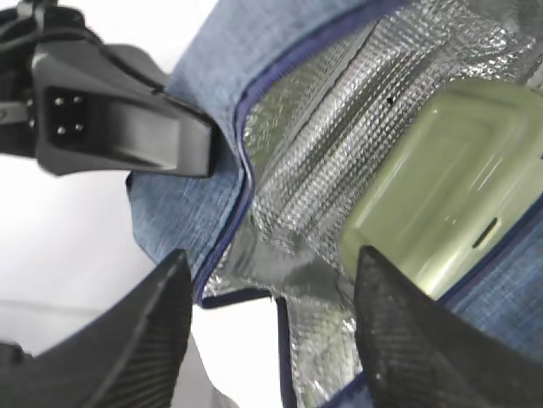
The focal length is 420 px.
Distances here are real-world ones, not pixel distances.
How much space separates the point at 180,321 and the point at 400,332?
0.180ft

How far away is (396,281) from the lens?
9.5cm

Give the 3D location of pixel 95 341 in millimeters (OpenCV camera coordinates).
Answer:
(-31, 27, 74)

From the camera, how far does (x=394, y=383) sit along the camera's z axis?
0.283 ft

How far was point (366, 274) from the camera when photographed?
10.4 centimetres

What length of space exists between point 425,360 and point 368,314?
0.032 metres

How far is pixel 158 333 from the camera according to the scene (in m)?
0.089

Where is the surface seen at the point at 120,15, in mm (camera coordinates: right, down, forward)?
(-171, -193, 469)

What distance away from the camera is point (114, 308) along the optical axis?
84 millimetres

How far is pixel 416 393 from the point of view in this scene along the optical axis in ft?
0.242

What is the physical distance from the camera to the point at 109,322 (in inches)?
3.17

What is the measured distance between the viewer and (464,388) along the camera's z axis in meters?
0.059

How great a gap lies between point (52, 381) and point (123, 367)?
0.035ft

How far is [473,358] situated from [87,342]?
2.57 inches

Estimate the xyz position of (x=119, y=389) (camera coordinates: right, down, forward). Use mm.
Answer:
(-24, 32, 66)

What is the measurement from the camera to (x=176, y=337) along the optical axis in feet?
0.340

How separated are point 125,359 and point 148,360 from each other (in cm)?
1.4
